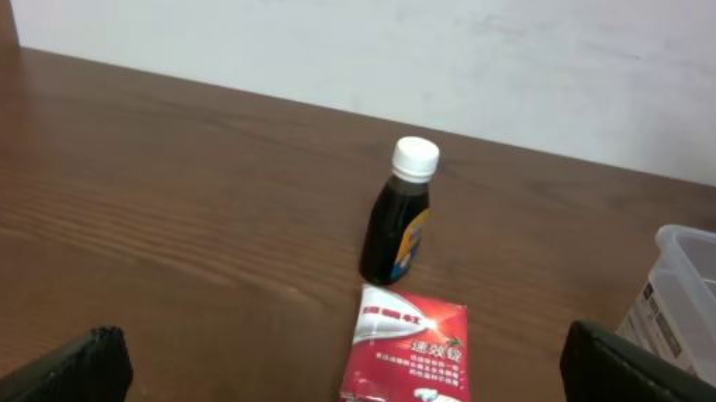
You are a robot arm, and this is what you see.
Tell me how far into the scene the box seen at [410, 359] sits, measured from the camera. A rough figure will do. The camera is separated from the box seen at [410, 359] by 259 mm.
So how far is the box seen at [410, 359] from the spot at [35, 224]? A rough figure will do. The segment joining the box seen at [410, 359] and the spot at [35, 224] has a length of 301 mm.
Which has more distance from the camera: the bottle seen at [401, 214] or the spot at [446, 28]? Out of the spot at [446, 28] and the bottle seen at [401, 214], the one further from the camera is the spot at [446, 28].
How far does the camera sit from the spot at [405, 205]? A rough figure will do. The depth of the spot at [405, 205] is 321 mm.
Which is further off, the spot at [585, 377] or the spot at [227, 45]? Measured from the camera, the farther of the spot at [585, 377] and the spot at [227, 45] is the spot at [227, 45].
